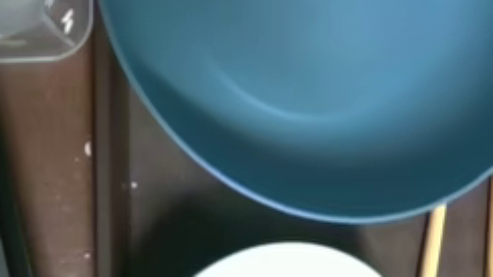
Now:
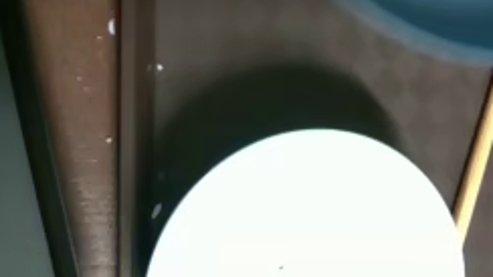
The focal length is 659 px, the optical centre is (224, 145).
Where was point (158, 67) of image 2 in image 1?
[132, 185]
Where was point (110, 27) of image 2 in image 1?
[86, 149]
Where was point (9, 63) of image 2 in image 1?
out of view
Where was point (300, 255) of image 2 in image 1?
out of view
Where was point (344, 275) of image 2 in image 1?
out of view
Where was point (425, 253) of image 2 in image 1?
out of view
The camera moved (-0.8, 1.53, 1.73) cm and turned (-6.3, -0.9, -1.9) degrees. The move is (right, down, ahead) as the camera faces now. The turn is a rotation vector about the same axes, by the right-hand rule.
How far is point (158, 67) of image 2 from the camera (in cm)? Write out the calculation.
Same point in image 1: (132, 185)
Lens distortion: small
Corrected for the turn = (132, 185) rotated by (6.3, 0.9, 1.9) degrees = (143, 110)
Disparity in y = 110 − 67 = 43 px
Pixels from centre = 110 − 145 = -35 px
Depth = (focal length × move down − pixels from centre × move ahead) ÷ disparity = (659 × 1.53 − (-35) × 1.73) ÷ 43 = (1008.27 − (-60.55)) ÷ 43 = 1068.82 ÷ 43 = 24.9 cm
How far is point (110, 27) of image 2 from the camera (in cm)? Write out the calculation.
Same point in image 1: (86, 149)
Lens distortion: small
Corrected for the turn = (86, 149) rotated by (6.3, 0.9, 1.9) degrees = (97, 72)
Disparity in y = 72 − 27 = 45 px
Pixels from centre = 72 − 145 = -73 px
Depth = (focal length × move down − pixels from centre × move ahead) ÷ disparity = (659 × 1.53 − (-73) × 1.73) ÷ 45 = (1008.27 − (-126.29)) ÷ 45 = 1134.56 ÷ 45 = 25.2 cm
